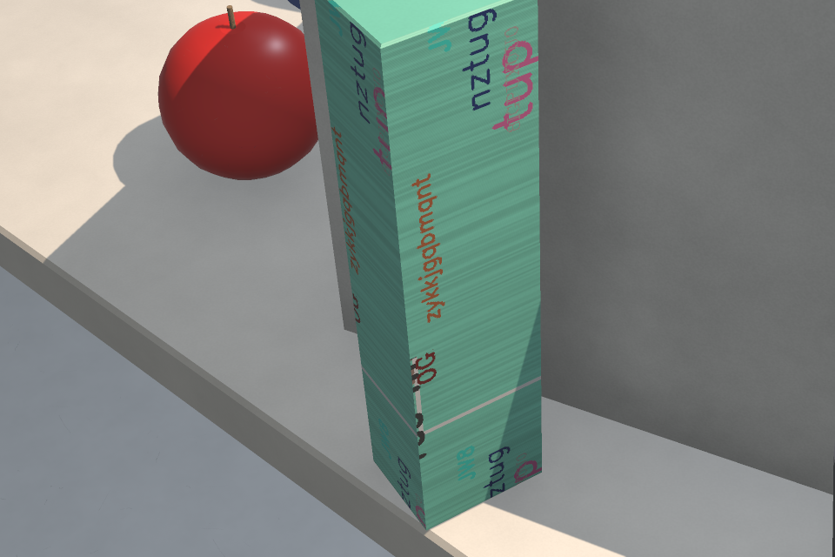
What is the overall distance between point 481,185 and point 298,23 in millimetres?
363

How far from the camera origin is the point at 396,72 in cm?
36.3

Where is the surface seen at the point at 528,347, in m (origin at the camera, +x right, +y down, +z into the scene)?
(0.036, 0.022, 0.455)

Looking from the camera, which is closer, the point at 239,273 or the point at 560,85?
the point at 560,85

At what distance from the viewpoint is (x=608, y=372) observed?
50.2 cm

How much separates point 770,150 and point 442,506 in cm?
16.4

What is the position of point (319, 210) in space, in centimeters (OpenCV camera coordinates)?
(-4.3, -3.0, 62.0)

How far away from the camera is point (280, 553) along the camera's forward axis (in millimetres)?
1528

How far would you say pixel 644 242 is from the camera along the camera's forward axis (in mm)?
455

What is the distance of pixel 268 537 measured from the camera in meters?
1.545

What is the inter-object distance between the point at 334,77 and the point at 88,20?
401 millimetres

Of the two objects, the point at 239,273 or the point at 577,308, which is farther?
the point at 239,273

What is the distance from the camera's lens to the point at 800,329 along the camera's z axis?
445 millimetres

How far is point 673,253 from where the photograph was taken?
452 mm

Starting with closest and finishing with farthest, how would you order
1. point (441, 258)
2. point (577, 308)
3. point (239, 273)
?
1. point (441, 258)
2. point (577, 308)
3. point (239, 273)

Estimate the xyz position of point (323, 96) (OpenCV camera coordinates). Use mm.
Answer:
(-32, -63, 485)

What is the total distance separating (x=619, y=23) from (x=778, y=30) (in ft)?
0.153

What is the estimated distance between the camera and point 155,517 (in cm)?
157.6

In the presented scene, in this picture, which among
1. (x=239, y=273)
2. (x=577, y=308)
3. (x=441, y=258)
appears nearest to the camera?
(x=441, y=258)

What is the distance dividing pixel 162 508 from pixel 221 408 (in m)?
1.073

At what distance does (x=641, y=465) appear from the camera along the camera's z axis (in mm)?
500

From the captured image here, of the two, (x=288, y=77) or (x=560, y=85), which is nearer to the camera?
(x=560, y=85)

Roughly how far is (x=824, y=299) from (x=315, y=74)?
0.183 meters
